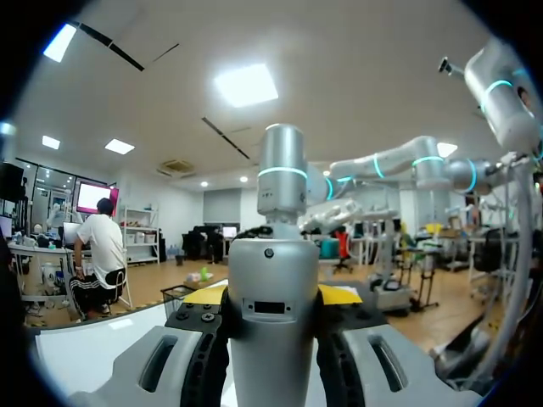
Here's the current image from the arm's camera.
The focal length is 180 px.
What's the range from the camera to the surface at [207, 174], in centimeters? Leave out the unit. 471.9
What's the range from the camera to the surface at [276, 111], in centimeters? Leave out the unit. 226.1
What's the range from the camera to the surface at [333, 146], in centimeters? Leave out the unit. 327.2
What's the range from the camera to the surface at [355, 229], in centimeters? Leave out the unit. 470.9
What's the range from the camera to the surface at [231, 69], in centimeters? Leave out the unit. 142.3
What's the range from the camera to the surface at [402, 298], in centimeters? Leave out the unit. 148.0
